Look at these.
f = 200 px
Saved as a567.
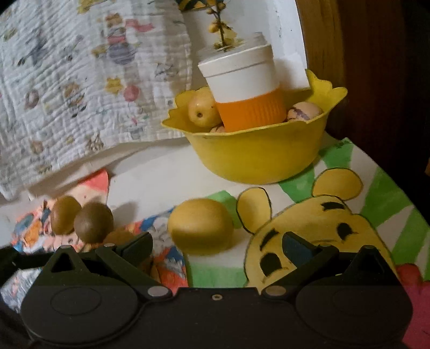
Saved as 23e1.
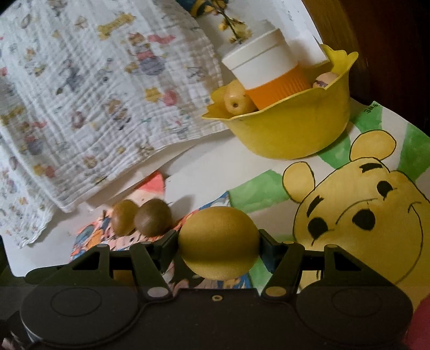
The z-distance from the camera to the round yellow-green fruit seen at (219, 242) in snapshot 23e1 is 11.2 cm.
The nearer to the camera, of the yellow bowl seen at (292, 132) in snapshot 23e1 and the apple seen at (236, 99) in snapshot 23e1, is the yellow bowl.
